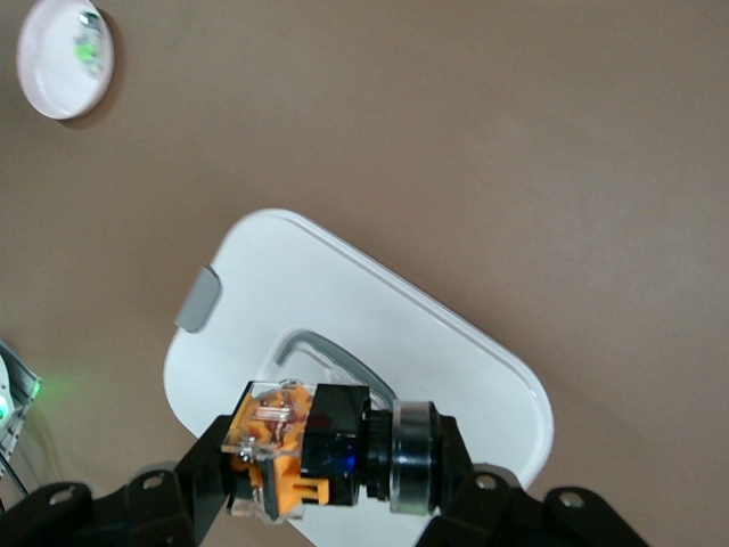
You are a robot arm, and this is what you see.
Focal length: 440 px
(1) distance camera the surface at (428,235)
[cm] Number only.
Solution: 49.9
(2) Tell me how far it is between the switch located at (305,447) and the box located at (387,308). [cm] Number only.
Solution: 23.2
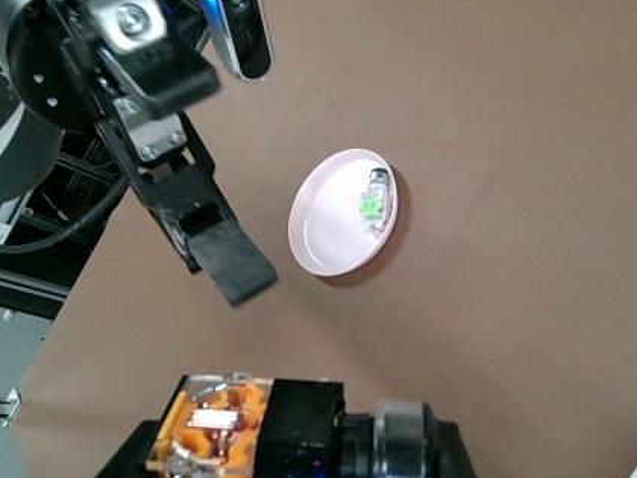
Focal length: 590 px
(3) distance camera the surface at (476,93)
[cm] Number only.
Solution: 74.1
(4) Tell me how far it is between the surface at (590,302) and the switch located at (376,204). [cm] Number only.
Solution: 29.4
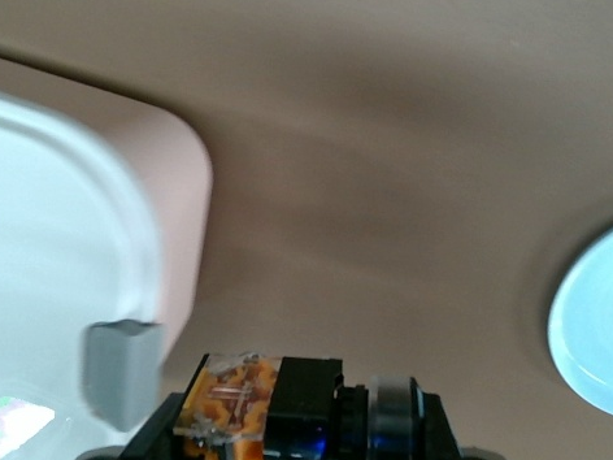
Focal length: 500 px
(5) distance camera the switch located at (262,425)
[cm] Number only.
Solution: 13.0
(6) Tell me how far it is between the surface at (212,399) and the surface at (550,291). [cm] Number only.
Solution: 30.3
